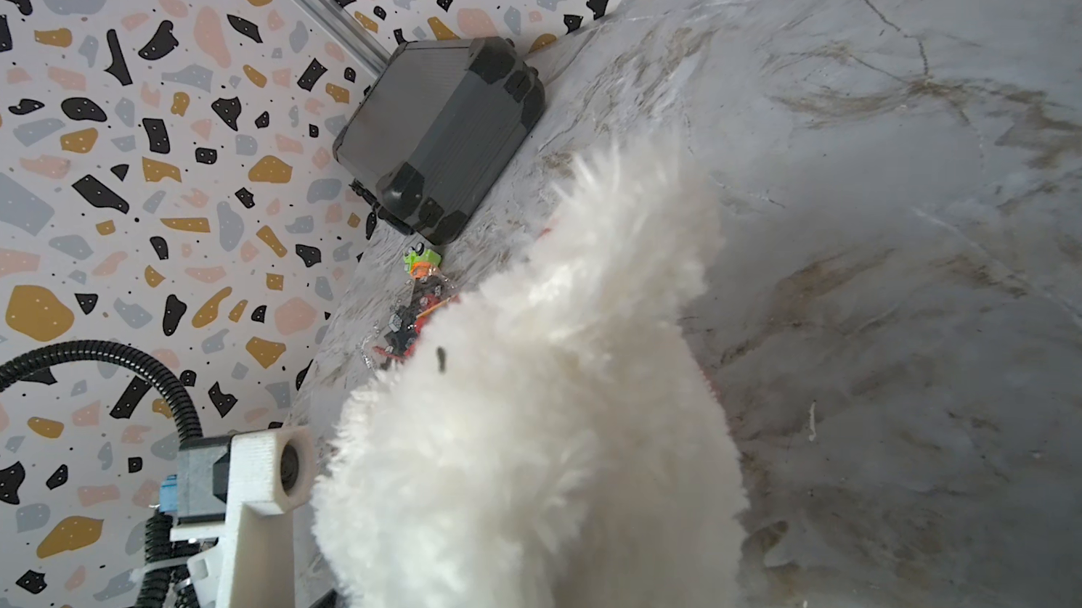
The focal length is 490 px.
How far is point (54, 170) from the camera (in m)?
0.596
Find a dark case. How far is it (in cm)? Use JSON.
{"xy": [444, 118], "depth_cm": 51.9}
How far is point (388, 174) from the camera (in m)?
0.543
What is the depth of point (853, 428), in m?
0.232
